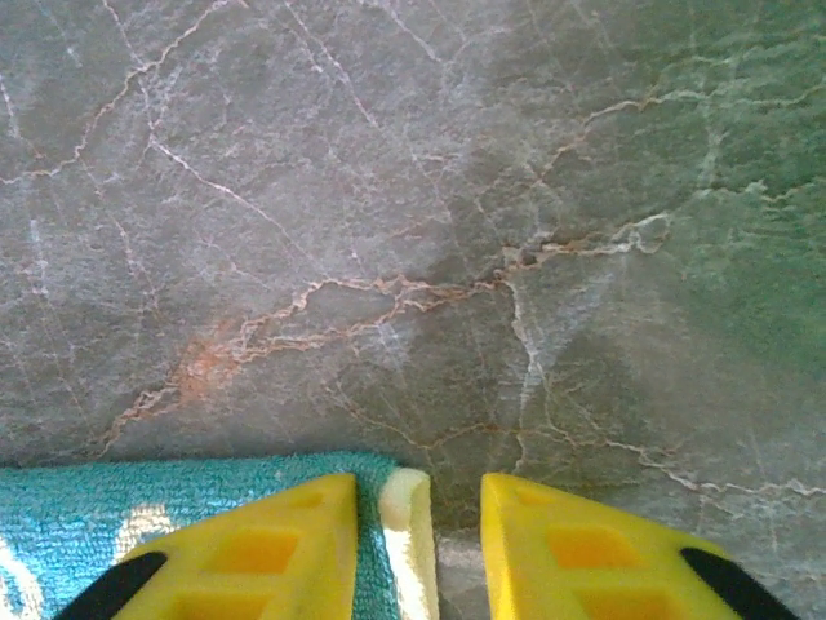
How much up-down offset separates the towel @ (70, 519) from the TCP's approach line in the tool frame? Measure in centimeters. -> Down 1.1 cm.
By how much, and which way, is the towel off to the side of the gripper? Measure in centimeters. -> Left 7.1 cm.
